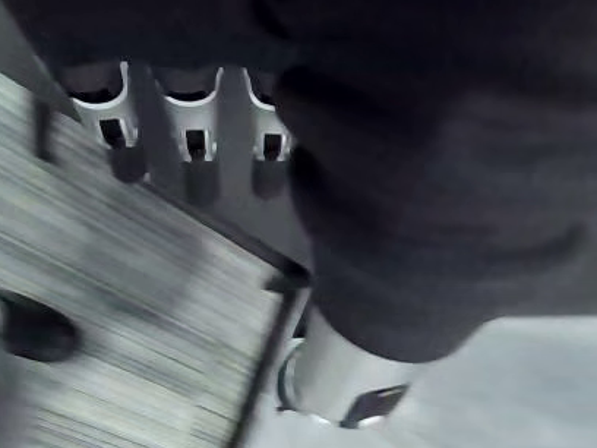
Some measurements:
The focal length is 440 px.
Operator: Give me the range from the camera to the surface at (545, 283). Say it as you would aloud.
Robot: four inches
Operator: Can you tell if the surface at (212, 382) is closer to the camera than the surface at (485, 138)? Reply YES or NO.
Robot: NO
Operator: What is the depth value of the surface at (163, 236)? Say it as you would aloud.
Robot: twenty-six inches
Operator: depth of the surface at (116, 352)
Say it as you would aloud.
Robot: twenty-four inches
